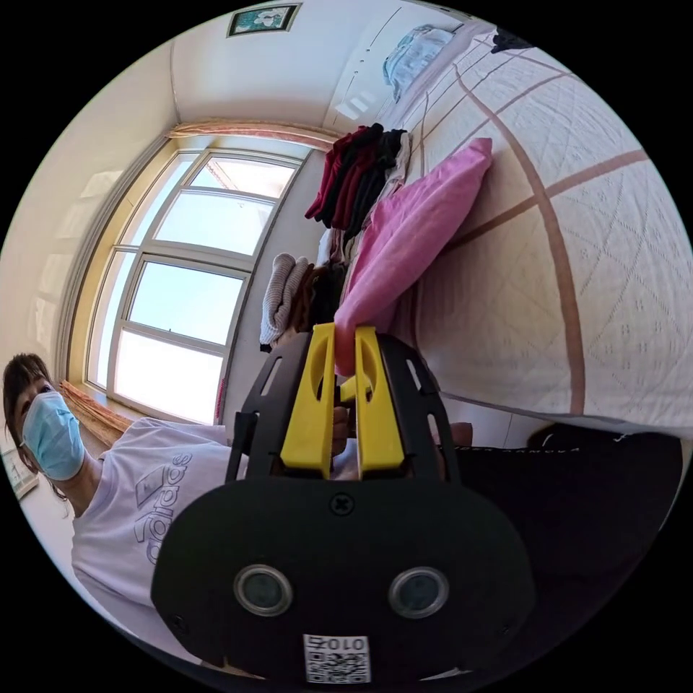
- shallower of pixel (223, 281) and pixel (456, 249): pixel (456, 249)
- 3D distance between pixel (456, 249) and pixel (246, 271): 5.5 ft
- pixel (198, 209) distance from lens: 4.3 ft
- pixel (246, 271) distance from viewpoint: 4.8 ft
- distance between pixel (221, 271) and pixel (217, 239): 1.0 ft
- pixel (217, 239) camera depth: 4.5 ft
